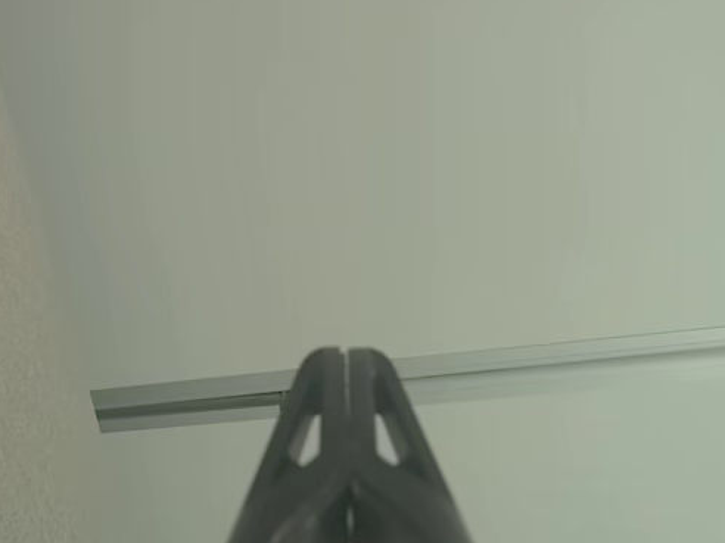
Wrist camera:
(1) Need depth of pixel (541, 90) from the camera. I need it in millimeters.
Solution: 704 mm.
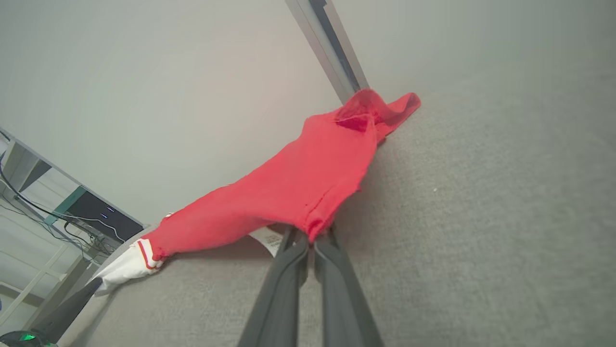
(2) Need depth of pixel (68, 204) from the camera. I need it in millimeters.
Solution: 1225 mm.
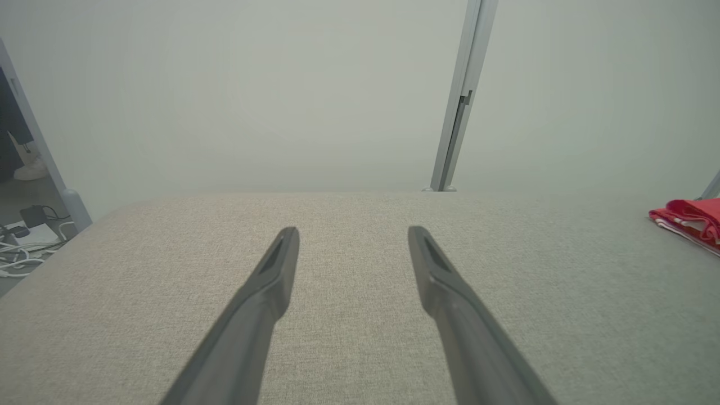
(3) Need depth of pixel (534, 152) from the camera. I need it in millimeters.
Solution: 785 mm.
